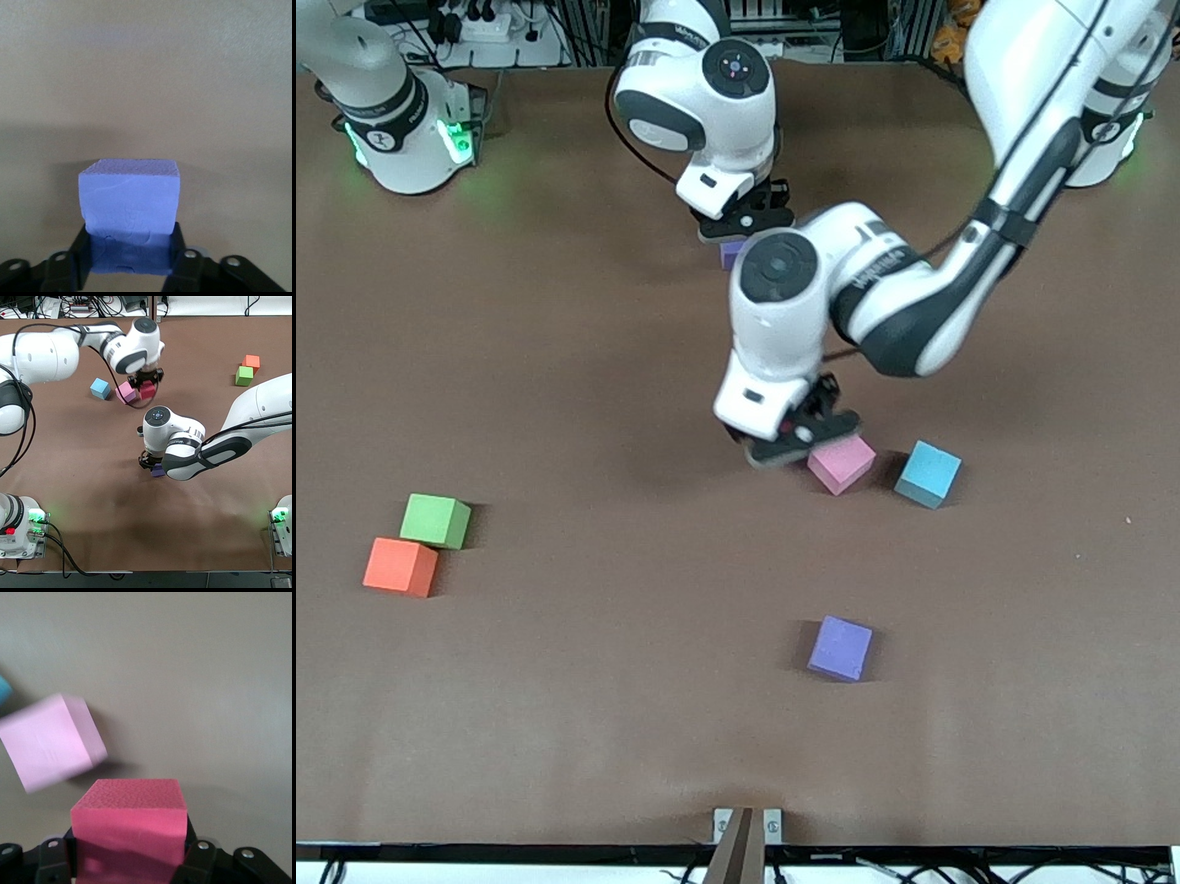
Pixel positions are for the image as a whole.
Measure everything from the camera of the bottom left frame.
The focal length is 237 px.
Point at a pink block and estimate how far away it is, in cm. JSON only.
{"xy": [51, 741], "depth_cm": 19.1}
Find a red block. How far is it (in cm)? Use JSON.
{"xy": [130, 823], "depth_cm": 11.5}
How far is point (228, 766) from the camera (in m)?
0.25
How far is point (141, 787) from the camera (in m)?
0.15
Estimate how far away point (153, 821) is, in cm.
11.5
